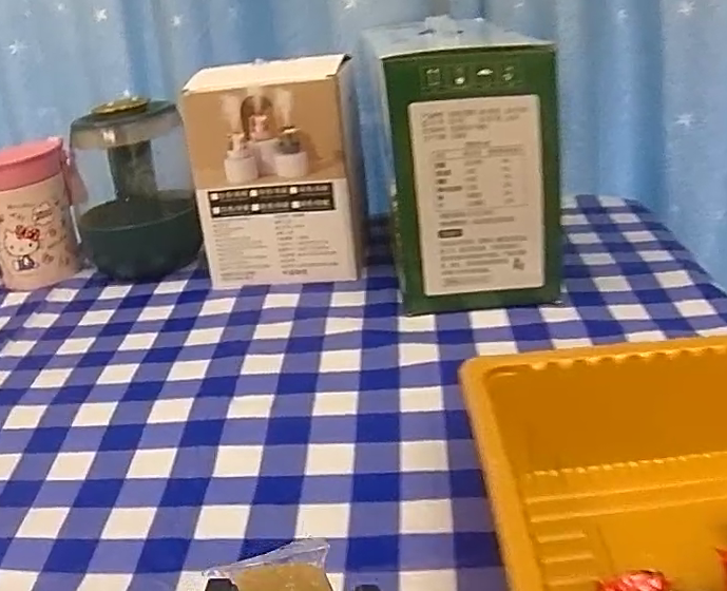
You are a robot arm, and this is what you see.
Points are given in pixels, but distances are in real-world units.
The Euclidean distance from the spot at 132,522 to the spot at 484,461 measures 8.2 in.
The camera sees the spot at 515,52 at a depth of 21.3 in.
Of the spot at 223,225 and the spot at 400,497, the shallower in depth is the spot at 400,497.
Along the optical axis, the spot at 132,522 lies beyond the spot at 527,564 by 5.3 in.
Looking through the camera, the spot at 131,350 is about 24.2 in away.
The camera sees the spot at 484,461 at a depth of 13.8 in.
